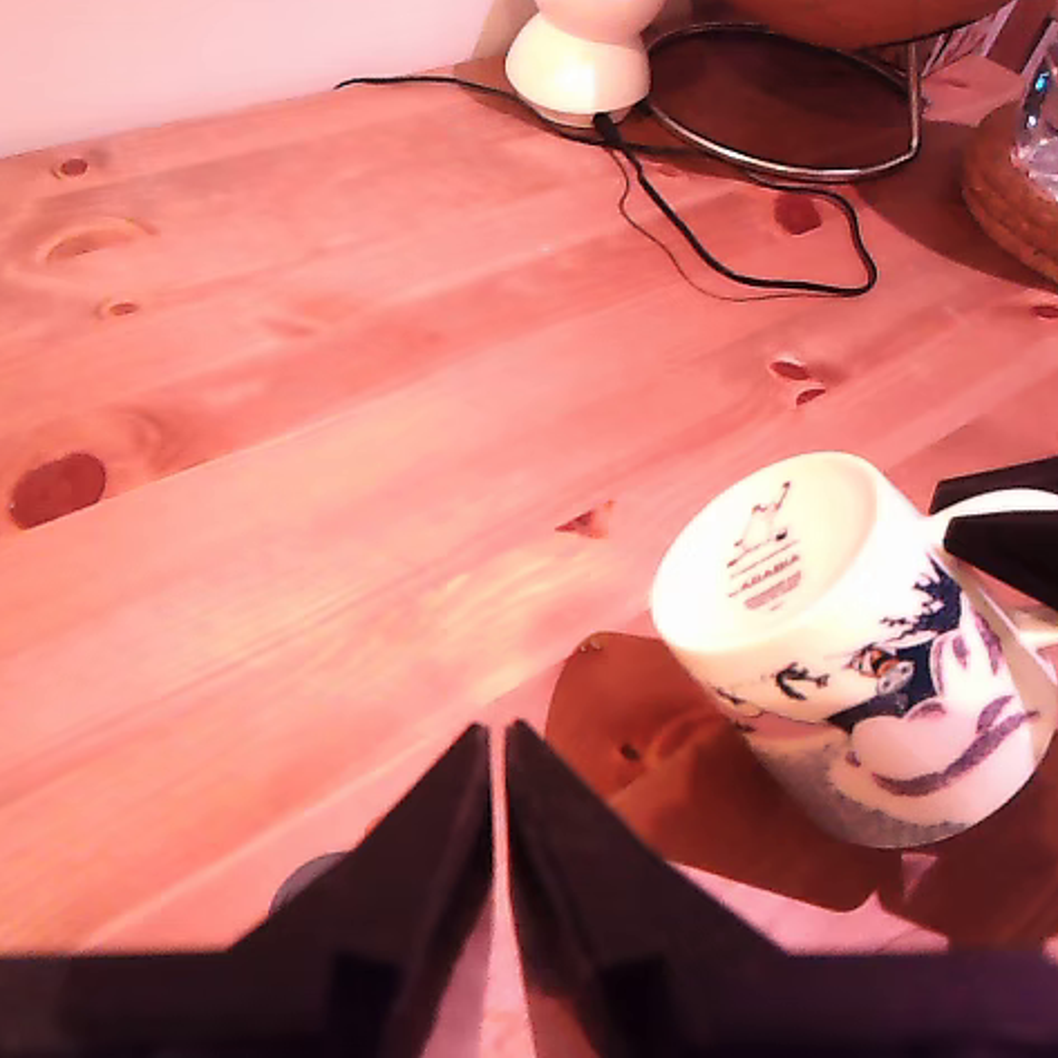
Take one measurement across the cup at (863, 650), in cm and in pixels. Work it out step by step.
Real span ≈ 10.4 cm
Edges: (652, 610), (1056, 687)
Span in pixels = √((1056 - 652)² + (687 - 610)²) = 411 px
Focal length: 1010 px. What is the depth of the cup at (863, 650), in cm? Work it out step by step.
Depth = focal length × real span / span in pixels = 1010 × 10.4 / 411 = 25.6 cm
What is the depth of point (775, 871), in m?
0.30
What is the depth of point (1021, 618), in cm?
26.1
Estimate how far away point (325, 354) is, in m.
0.43
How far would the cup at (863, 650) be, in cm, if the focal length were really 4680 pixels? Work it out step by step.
Depth = focal length × real span / span in pixels = 4680 × 10.4 / 411 = 118.4 cm
